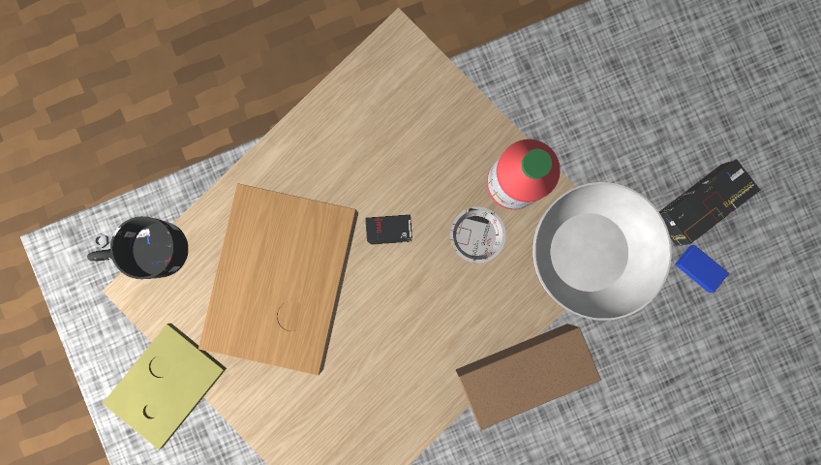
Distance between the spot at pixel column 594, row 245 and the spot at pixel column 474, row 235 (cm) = 15.1
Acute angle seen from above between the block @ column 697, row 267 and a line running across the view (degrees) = 40
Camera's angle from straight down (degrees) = 3
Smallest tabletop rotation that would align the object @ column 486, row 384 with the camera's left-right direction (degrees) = 22
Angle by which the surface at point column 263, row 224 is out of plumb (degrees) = 90
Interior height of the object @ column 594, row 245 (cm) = 6.0
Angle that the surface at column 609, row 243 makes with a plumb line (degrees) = 90
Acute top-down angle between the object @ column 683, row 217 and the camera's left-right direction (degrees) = 37
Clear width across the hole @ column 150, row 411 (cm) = 1.8
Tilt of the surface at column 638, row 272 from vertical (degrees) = 37
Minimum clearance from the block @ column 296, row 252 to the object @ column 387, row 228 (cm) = 1.7
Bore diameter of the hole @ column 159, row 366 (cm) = 2.6
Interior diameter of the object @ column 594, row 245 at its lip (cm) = 15.7
